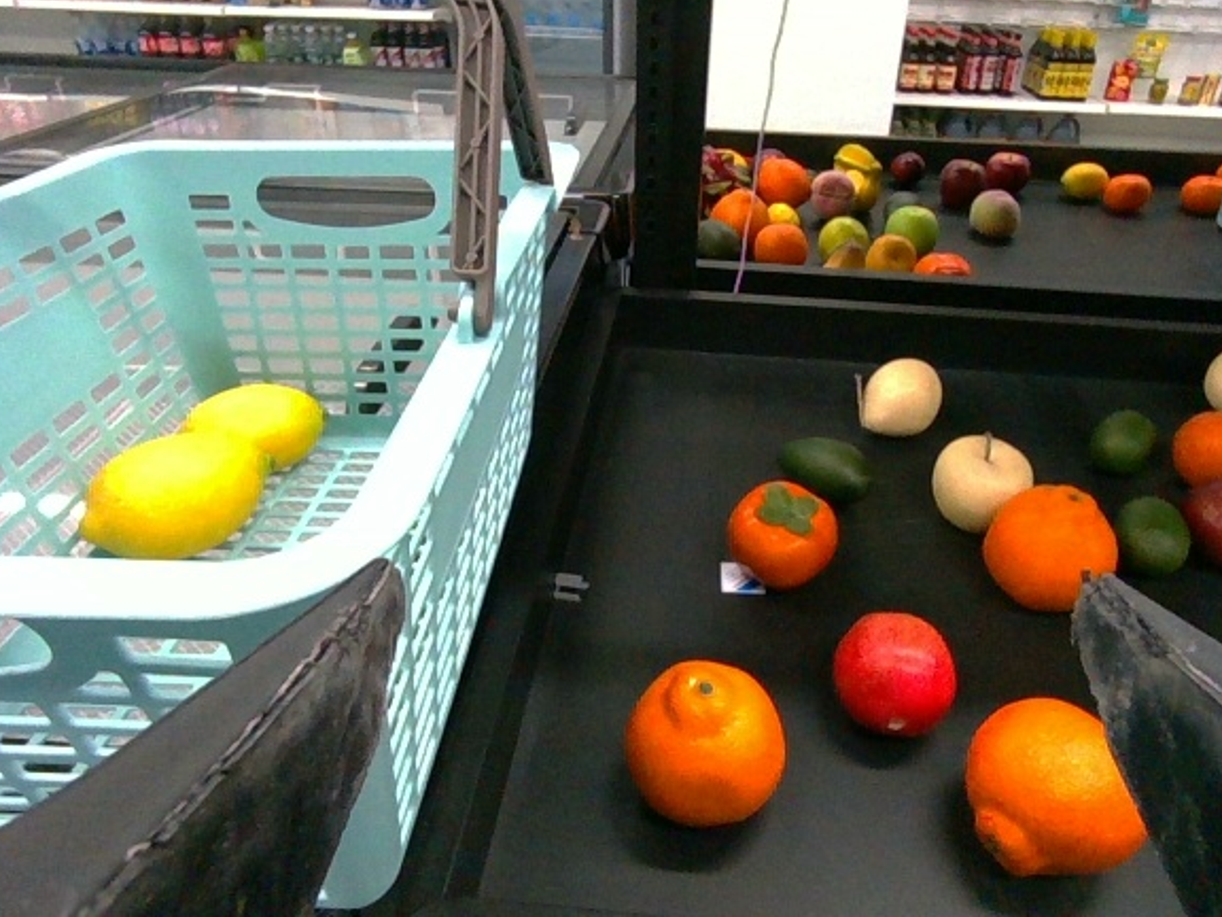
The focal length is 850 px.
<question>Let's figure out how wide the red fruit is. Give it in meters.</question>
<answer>0.081 m</answer>
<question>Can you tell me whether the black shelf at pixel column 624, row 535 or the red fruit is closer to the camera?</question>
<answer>The red fruit</answer>
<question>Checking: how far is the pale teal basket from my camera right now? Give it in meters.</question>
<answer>0.219 m</answer>
